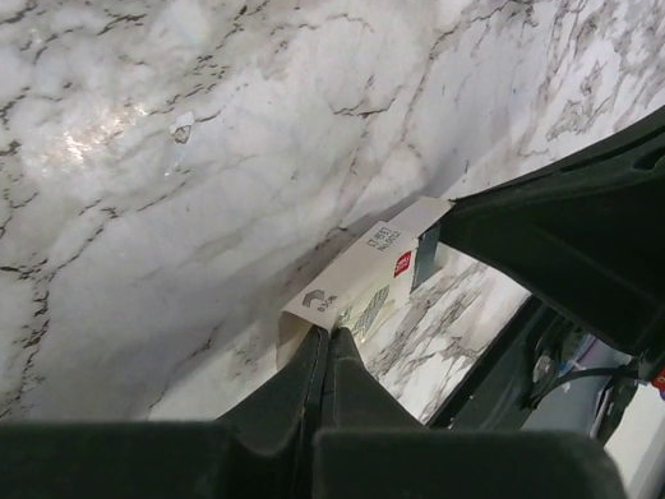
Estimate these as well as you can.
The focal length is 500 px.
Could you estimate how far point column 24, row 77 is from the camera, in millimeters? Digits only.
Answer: 94
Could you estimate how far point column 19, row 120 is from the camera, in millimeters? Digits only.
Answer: 96
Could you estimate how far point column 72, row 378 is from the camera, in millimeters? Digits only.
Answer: 119
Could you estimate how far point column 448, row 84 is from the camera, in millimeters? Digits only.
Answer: 190
